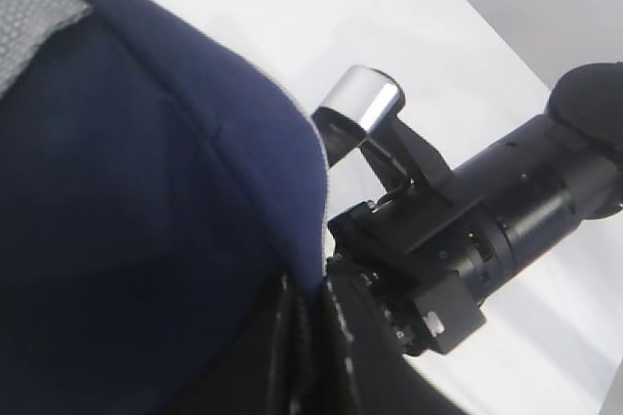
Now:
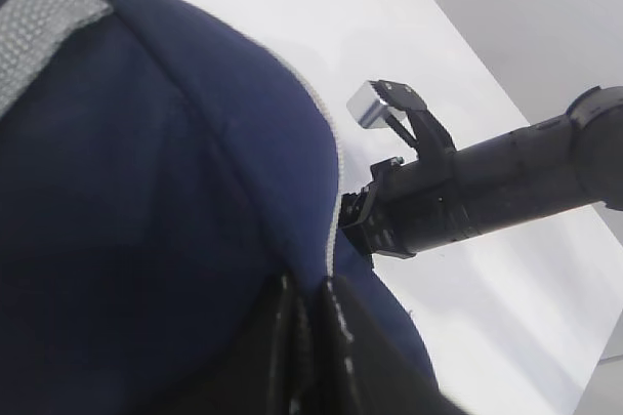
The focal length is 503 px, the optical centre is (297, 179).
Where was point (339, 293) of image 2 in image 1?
on the gripper
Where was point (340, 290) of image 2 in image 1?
on the gripper
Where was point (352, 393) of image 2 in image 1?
on the gripper
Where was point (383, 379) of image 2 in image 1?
on the gripper
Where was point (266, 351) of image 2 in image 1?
on the gripper
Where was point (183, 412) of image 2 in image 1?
on the gripper
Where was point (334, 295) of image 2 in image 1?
on the gripper
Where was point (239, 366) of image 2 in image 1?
on the gripper
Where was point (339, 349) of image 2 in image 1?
on the gripper
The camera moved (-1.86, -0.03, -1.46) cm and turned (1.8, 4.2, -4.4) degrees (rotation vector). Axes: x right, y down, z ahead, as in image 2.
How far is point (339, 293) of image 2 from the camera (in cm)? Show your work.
Match in image 1: it moves with the camera, so can't triangulate
Estimated depth ≈ 10.6 cm
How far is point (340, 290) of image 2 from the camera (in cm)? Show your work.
Match in image 1: it moves with the camera, so can't triangulate
Estimated depth ≈ 10.5 cm
